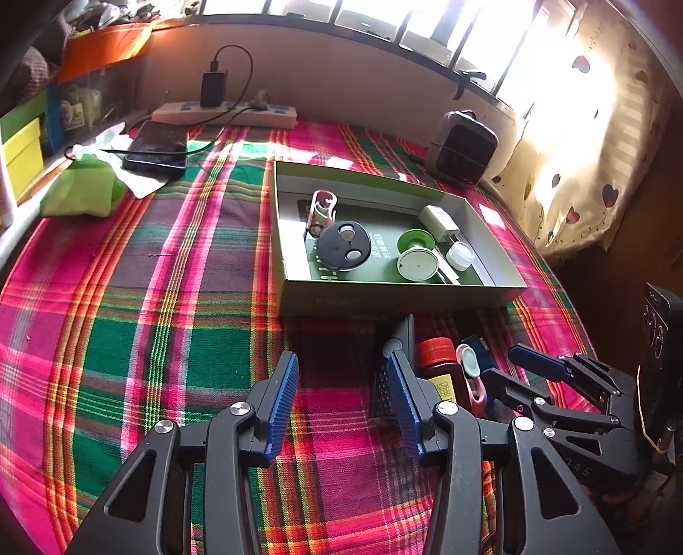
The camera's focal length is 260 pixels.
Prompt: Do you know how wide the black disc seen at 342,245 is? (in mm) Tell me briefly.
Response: Roughly 41 millimeters.

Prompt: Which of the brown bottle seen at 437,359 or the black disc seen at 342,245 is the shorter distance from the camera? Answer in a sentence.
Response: The brown bottle is in front.

